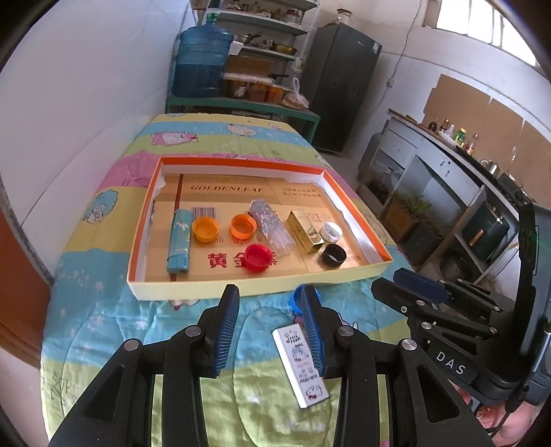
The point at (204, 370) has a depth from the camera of 7 centimetres.
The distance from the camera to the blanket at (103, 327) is 13 centimetres.
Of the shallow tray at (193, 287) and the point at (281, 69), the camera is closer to the shallow tray at (193, 287).
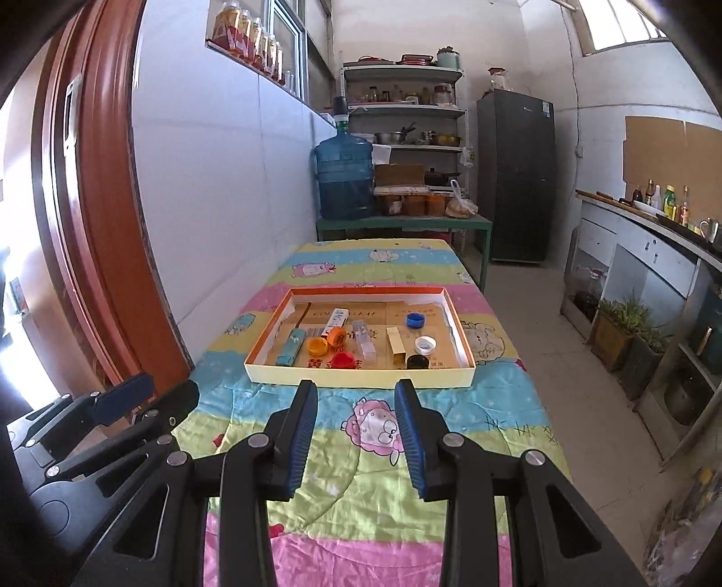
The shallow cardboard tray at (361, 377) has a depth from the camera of 33 centimetres.
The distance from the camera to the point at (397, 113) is 188 centimetres.
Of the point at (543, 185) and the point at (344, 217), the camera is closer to the point at (344, 217).
